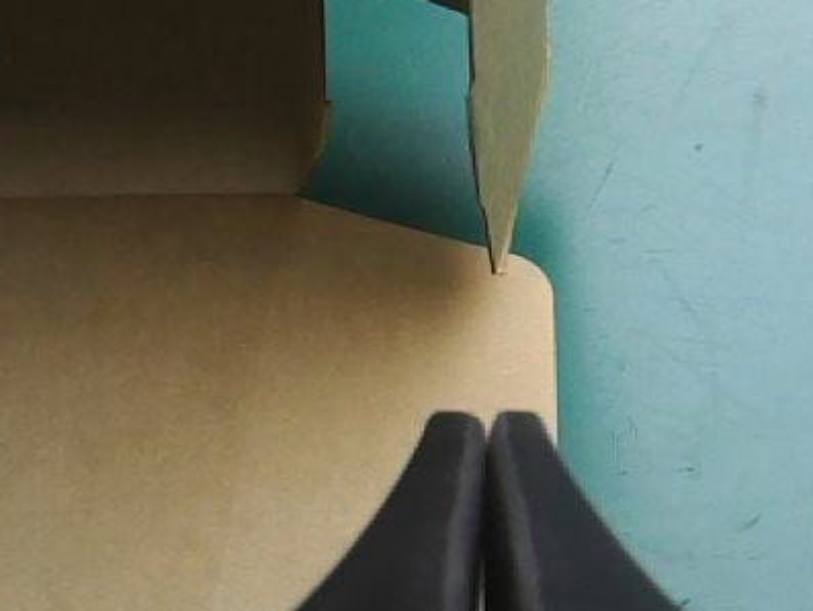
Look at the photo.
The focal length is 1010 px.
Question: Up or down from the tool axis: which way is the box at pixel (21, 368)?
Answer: down

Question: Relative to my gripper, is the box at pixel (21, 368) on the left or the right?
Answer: left

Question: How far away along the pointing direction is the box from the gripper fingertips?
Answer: approximately 0.193 meters

